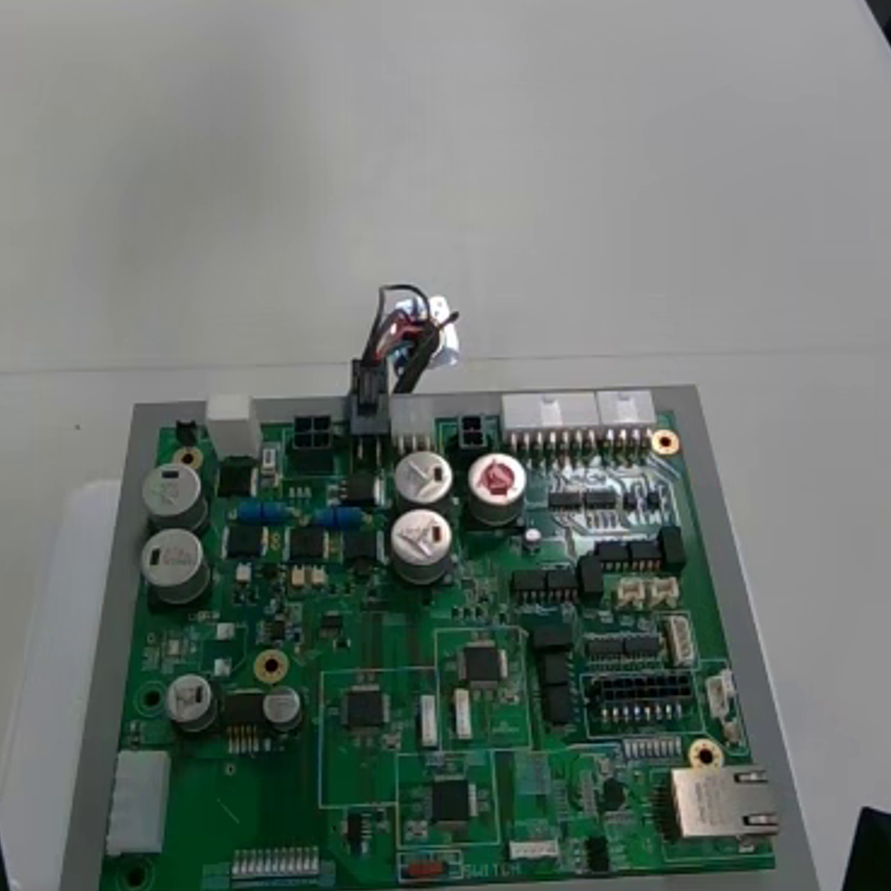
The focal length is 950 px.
- width of the board: 0.172 meters
- depth of the board: 0.268 meters
